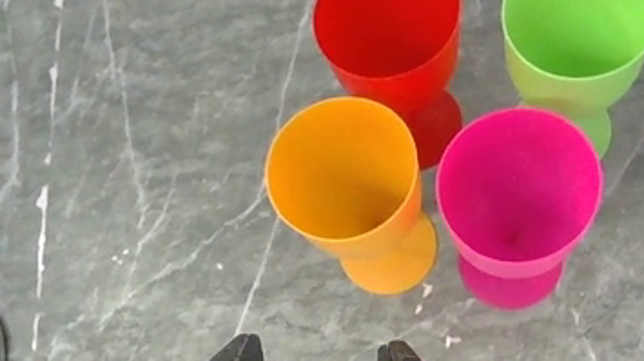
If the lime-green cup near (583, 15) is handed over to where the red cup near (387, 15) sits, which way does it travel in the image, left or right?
Left
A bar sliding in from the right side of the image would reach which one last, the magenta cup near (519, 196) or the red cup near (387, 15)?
The red cup
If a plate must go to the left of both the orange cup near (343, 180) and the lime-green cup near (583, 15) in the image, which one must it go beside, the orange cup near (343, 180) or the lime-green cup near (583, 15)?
The orange cup
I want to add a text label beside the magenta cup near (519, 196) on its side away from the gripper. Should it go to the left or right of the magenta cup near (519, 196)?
Right
